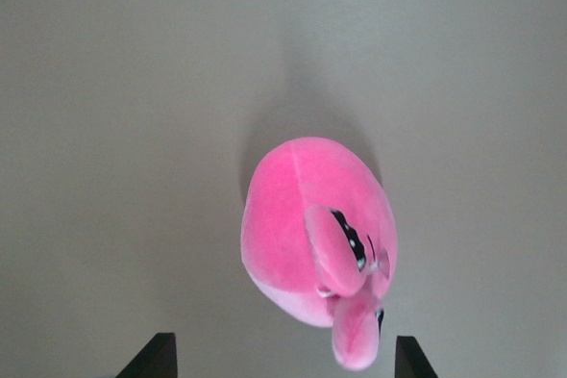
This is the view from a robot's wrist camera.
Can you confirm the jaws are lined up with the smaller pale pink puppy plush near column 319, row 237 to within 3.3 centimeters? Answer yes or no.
No
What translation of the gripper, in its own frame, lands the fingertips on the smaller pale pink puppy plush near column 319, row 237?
1.6 centimeters to the right, 4.4 centimeters up, 7.4 centimeters forward
